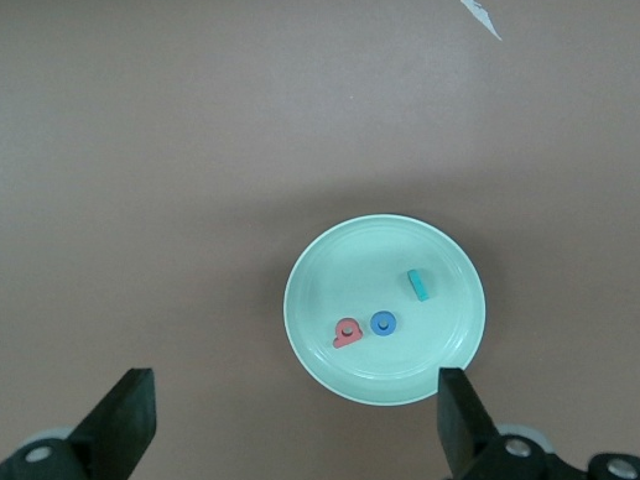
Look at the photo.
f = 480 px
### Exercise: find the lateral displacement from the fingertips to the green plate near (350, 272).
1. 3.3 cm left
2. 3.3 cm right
2. 3.3 cm right

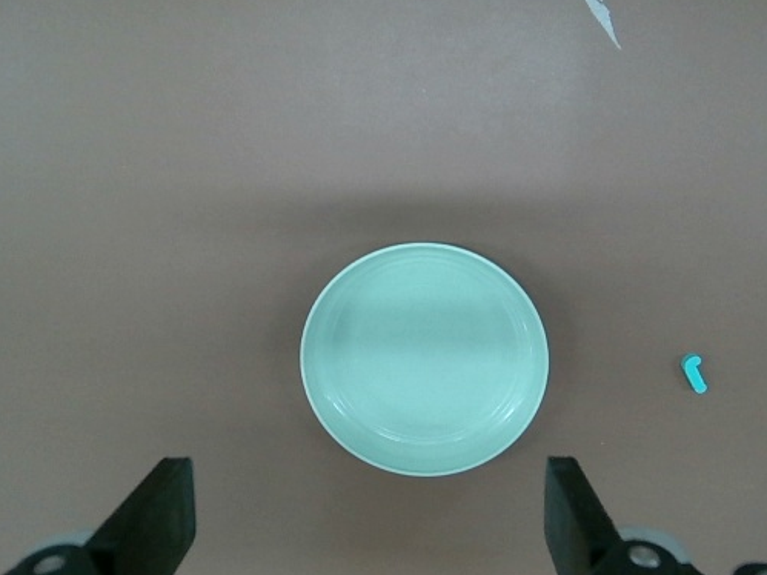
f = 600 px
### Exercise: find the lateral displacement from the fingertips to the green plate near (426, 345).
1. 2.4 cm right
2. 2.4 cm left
1. 2.4 cm right

